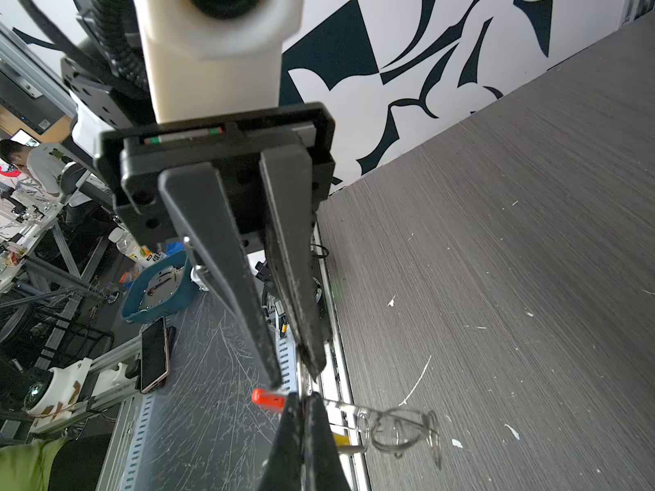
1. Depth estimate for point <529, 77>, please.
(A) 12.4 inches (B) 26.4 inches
(B) 26.4 inches
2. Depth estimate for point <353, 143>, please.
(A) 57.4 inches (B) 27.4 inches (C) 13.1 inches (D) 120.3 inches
(B) 27.4 inches
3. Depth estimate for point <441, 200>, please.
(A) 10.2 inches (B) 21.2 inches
(B) 21.2 inches
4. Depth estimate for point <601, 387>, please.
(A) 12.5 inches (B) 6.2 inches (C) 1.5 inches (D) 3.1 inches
(A) 12.5 inches
